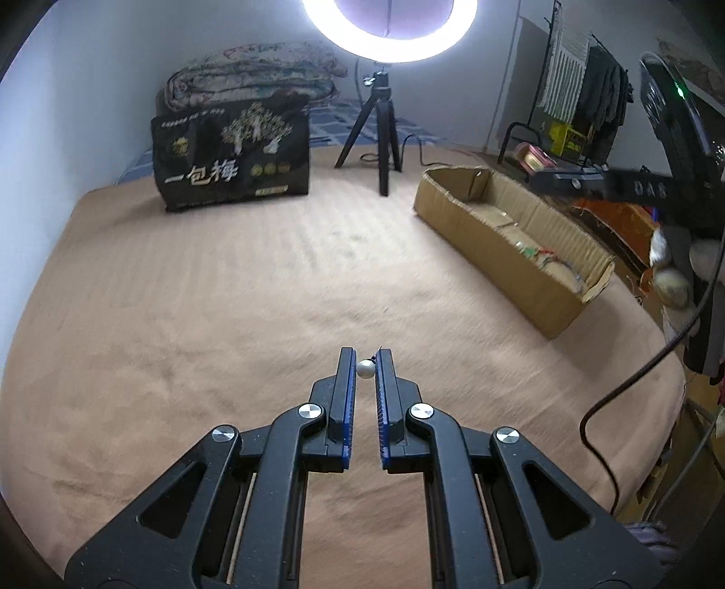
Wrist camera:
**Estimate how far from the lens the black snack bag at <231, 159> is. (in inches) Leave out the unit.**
12.8

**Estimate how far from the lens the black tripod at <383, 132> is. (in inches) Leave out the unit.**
15.1

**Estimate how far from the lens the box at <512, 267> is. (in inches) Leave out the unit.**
10.0

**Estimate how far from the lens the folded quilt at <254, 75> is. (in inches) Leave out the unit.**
30.5

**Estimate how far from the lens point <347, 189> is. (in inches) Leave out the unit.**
16.3

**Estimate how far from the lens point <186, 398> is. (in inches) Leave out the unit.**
6.5

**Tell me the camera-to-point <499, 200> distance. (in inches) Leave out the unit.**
16.0

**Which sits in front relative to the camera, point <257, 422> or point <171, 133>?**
point <257, 422>

